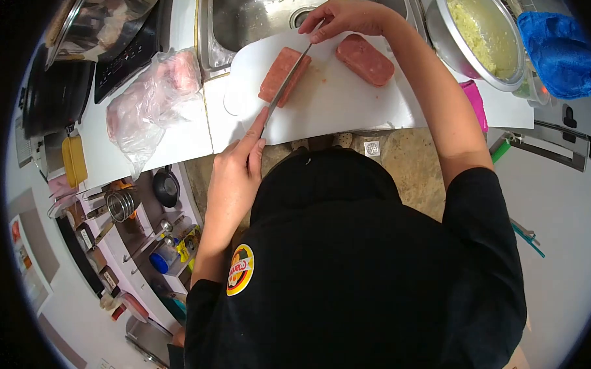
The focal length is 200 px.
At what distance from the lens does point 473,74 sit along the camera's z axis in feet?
0.673

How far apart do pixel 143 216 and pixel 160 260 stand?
1.054 feet

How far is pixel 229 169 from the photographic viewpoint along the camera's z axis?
9.21 inches

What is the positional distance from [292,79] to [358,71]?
107 millimetres

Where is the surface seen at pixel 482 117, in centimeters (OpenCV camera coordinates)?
(39.2, -14.2, 26.5)

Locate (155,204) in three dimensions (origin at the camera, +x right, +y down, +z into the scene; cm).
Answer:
(-112.8, 16.4, 132.0)

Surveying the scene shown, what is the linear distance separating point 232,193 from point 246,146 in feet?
0.201

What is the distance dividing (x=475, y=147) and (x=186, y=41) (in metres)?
0.534

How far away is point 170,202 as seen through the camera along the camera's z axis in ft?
4.459

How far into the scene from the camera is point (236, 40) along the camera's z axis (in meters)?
0.408

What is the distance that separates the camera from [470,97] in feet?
0.832

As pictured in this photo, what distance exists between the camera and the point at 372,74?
0.853 feet

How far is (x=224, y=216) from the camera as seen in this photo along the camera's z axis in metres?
0.246

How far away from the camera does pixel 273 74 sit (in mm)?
262

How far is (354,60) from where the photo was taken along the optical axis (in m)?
0.253

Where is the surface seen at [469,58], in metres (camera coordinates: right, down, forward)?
(0.249, -0.184, 0.161)
